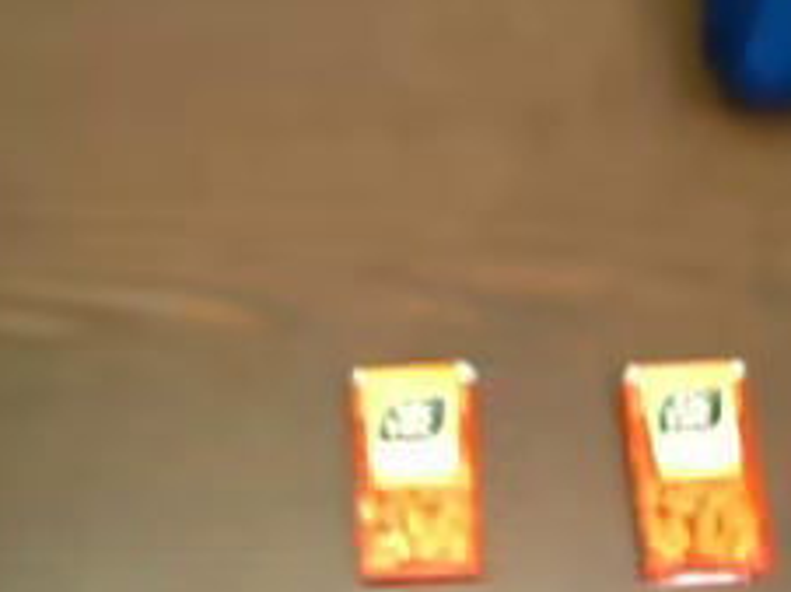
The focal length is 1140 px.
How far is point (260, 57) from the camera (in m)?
0.429
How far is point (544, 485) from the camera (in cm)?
34.9
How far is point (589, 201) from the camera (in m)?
0.395
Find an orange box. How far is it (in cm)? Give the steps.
Location: (414, 404)
Endpoints: (411, 367), (421, 580)
Size in the image = sqrt((421 - 411)^2 + (580 - 367)^2) = 213 px
Actual size ≈ 6.3 cm
Distance = focal length * actual size / size in the image = 1140 * 6.3 / 213 = 33.7 cm
